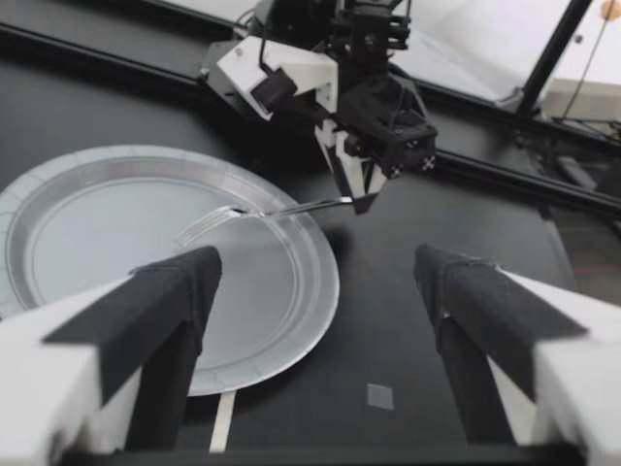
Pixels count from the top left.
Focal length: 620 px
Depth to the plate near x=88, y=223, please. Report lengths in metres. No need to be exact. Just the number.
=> 0.47
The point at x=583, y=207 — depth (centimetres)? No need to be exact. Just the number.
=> 71
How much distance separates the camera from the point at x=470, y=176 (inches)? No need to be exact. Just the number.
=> 27
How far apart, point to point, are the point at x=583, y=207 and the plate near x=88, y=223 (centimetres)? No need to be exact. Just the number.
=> 53
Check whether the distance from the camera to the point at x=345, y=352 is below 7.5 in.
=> No.
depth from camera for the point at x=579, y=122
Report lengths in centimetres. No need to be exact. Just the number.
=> 84
